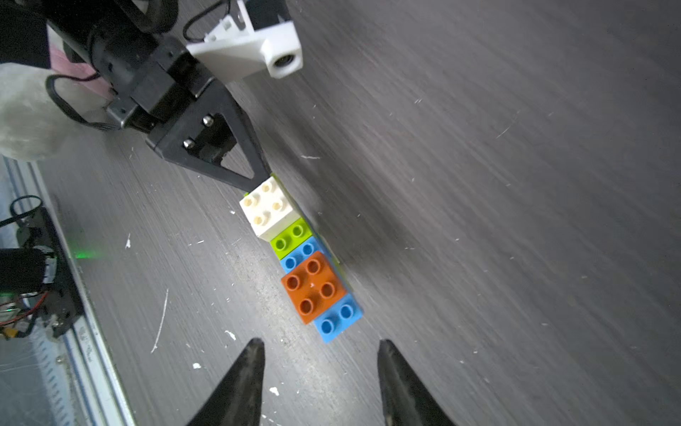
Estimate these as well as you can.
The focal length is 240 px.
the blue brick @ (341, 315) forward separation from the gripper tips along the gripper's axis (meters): 0.048
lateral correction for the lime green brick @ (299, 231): left
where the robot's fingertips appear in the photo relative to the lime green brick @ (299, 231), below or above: below
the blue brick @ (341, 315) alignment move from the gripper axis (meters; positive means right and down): (0.001, 0.035)
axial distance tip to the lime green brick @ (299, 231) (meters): 0.090
